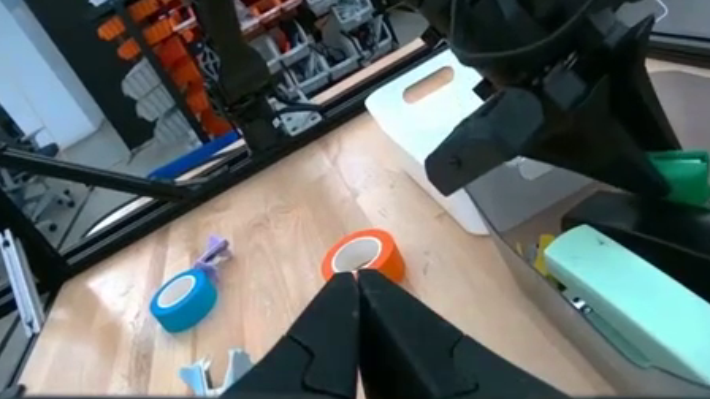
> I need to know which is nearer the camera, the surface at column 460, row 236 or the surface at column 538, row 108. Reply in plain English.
Comparing the surface at column 460, row 236 and the surface at column 538, row 108, the smaller distance from the camera belongs to the surface at column 538, row 108.
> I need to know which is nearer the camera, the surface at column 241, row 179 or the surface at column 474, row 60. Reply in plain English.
Comparing the surface at column 241, row 179 and the surface at column 474, row 60, the smaller distance from the camera belongs to the surface at column 474, row 60.
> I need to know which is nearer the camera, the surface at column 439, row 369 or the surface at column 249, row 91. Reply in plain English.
Comparing the surface at column 439, row 369 and the surface at column 249, row 91, the smaller distance from the camera belongs to the surface at column 439, row 369.
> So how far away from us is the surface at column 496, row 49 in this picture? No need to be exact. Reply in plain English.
The surface at column 496, row 49 lies at roughly 261 millimeters from the camera.
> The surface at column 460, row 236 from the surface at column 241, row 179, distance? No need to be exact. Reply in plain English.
The 3D distance between the surface at column 460, row 236 and the surface at column 241, row 179 comes to 387 millimeters.
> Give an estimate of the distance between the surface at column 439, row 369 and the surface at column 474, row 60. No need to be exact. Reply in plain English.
The actual distance between the surface at column 439, row 369 and the surface at column 474, row 60 is close to 232 millimeters.
